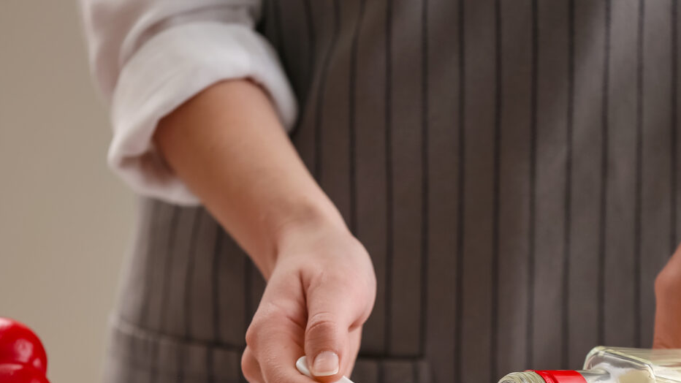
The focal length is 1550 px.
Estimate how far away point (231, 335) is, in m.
1.163
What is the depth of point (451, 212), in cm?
111.4
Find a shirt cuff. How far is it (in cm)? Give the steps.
Pixel: (176, 85)
Edges: (108, 162), (253, 31)
Span in pixels = √((253 - 108)² + (162 - 31)²) = 195 px
Physical span ≈ 13.1 cm
Distance = focal length × physical span / span in pixels = 1550 × 13.1 / 195 = 104.1 cm
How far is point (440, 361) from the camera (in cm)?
115.0
